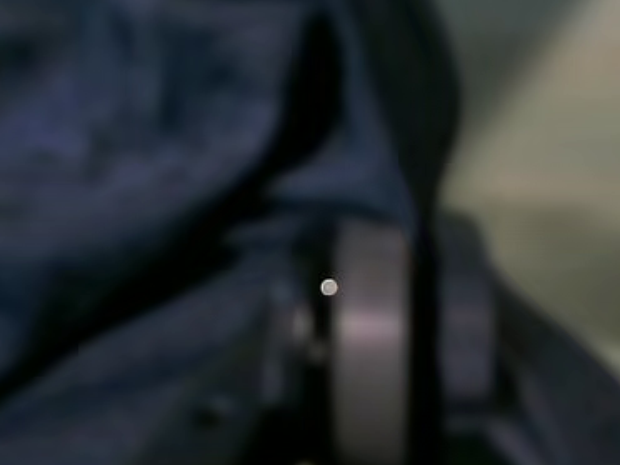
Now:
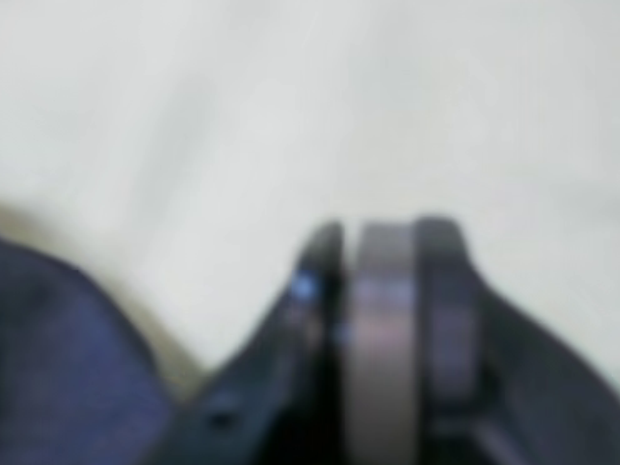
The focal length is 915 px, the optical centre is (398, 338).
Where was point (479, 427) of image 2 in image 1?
on the gripper
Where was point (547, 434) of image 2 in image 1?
on the gripper
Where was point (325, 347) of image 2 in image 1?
on the gripper
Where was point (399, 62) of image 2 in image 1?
out of view
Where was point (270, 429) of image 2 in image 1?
on the gripper
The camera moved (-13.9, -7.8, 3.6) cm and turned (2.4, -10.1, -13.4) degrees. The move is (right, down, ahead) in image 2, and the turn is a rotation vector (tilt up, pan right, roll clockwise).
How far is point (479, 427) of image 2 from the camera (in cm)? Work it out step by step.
Match in image 1: it moves with the camera, so can't triangulate
Depth by eye ≈ 8.4 cm
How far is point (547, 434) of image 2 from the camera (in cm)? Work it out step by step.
Match in image 1: it moves with the camera, so can't triangulate
Depth by eye ≈ 7.9 cm
